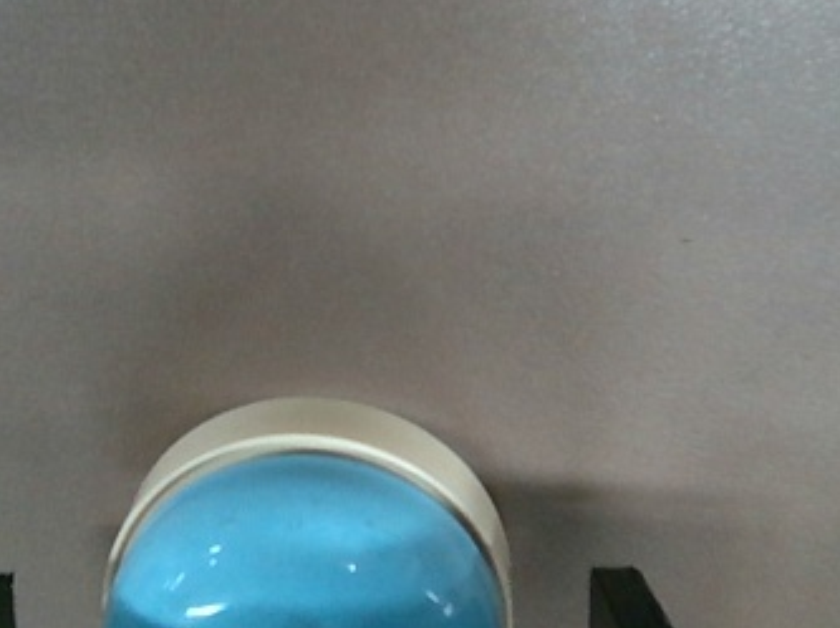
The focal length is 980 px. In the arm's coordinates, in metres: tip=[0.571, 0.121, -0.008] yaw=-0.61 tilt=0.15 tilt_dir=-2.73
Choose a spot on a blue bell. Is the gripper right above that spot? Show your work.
Blue bell: pixel (306, 619)
Going straight down, the gripper lands at: (302, 588)
Error right in the picture ≈ 0.006 m
Error up in the picture ≈ 0.020 m (as if seen from straight overhead; perspective puts the point's pixel below the landing spot)
Picture right, in the arm's axes = (cos(yaw), sin(yaw)) = (cos(-0.61), sin(-0.61)) = (0.820, -0.573)
Picture up, in the arm's axes = (-sin(yaw), cos(yaw)) = (0.573, 0.820)
Move = error right × picture right + error up × picture up = 0.006 × (0.820, -0.573) + 0.020 × (0.573, 0.820) = (0.016, 0.013) m
Target = tip + move = (0.571, 0.121) + (0.016, 0.013) = (0.587, 0.134) m
Distance to move = √(0.016² + 0.013²) = 0.021 m
Lined up (within 0.02 m)? 0.021 ≥ 0.02, so no
